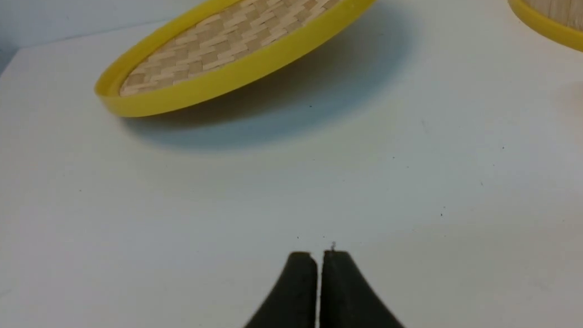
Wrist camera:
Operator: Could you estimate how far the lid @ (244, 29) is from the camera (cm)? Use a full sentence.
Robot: The camera sees the lid @ (244, 29) at a depth of 44.9 centimetres.
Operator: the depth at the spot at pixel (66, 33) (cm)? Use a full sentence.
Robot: From the viewpoint of this photo, the spot at pixel (66, 33) is 57.6 centimetres away.
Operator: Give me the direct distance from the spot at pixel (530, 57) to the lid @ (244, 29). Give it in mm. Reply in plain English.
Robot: Straight-line distance, the spot at pixel (530, 57) to the lid @ (244, 29): 239 millimetres.
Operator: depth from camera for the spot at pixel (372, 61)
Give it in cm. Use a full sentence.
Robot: The spot at pixel (372, 61) is at a depth of 43.0 centimetres.
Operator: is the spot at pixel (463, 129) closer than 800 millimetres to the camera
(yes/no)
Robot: Yes.
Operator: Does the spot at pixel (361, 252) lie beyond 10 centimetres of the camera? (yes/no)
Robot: Yes.
